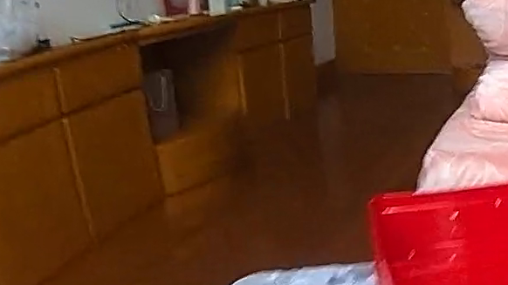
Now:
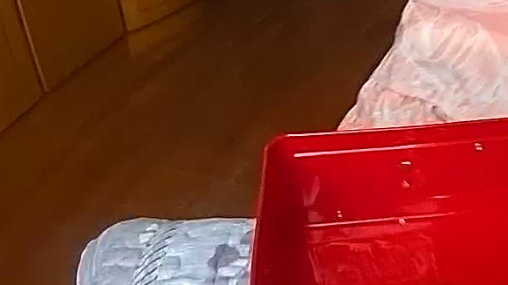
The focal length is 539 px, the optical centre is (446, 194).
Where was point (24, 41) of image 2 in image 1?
[77, 191]
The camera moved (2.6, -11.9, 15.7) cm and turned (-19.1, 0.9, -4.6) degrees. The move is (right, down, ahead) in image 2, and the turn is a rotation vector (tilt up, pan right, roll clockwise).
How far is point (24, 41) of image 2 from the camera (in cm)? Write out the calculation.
In image 1: (77, 191)
Lens distortion: too large to triangulate
Estimated depth: about 105.4 cm
